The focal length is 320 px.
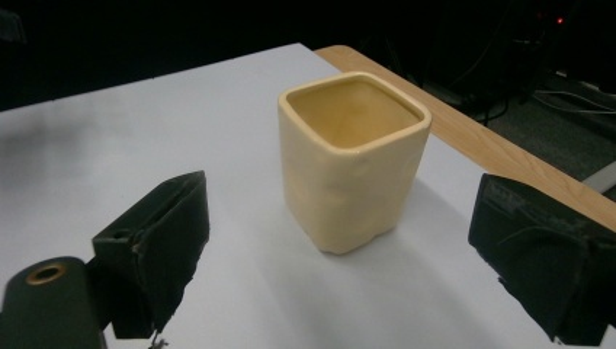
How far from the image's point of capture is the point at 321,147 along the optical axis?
180 mm

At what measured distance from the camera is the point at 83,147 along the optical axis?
1.139 ft

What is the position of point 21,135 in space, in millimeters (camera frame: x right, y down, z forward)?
(-328, -44, 360)

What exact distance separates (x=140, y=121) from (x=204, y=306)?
0.850ft

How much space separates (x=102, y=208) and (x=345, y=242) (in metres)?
0.22

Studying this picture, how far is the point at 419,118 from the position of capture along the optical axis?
0.21 meters

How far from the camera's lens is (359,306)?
22.4 cm

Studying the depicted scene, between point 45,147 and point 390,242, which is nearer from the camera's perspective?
point 390,242

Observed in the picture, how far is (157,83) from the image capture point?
451 millimetres

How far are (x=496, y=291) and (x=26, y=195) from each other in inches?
16.33

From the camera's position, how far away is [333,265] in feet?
0.81

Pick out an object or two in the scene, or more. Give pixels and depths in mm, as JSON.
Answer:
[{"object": "white sheet", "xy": [109, 146], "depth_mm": 349}, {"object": "cup", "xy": [353, 165], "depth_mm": 179}]

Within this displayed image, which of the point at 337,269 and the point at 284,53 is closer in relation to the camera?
the point at 337,269

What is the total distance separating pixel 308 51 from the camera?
52.6cm

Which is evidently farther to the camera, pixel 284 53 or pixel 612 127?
pixel 612 127

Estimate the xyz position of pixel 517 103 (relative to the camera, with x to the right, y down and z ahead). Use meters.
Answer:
(1.069, -0.356, 1.593)

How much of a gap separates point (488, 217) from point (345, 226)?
0.14m

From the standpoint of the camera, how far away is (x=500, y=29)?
1.27 m
